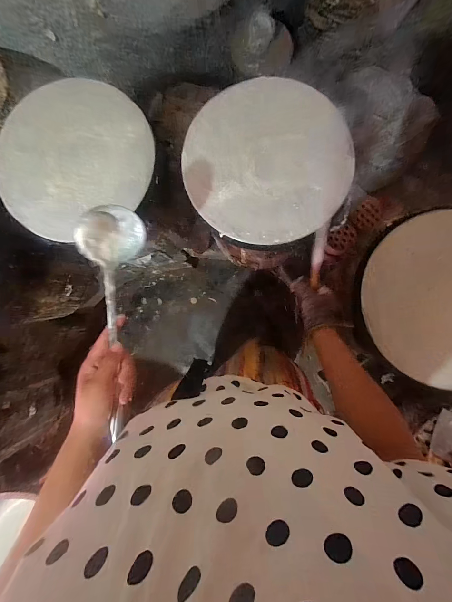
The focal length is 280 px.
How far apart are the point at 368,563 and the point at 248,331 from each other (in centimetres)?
135.6

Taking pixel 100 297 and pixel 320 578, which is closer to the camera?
pixel 320 578

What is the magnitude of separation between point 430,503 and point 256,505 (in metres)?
0.137

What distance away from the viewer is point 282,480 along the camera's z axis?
0.234 m

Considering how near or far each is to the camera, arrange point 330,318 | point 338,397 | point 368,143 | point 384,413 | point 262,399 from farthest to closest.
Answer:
point 368,143
point 330,318
point 338,397
point 384,413
point 262,399

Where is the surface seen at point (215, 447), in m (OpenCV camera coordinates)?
(-0.010, 0.140, 0.272)

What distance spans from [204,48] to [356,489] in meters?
1.574

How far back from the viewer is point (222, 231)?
0.636 m

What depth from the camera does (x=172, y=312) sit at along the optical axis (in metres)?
1.599

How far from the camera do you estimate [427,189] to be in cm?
138.8

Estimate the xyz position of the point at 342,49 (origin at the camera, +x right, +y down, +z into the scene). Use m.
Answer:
(0.470, -1.012, 1.076)

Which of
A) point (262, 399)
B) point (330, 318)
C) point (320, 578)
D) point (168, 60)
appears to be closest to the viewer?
point (320, 578)

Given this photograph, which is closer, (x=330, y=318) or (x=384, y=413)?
(x=384, y=413)

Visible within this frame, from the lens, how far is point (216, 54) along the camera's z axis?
1.206 metres

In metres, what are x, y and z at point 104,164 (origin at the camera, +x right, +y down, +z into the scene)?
(-0.281, -0.321, 0.648)

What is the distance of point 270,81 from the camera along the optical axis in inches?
25.37

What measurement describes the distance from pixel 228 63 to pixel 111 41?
0.524m

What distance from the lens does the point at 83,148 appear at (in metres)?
0.643

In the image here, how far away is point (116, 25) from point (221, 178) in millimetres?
850

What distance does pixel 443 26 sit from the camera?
3.589 feet

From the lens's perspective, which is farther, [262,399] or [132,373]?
[132,373]

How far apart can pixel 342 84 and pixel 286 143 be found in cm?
91.1

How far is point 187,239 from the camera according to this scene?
1.163 metres
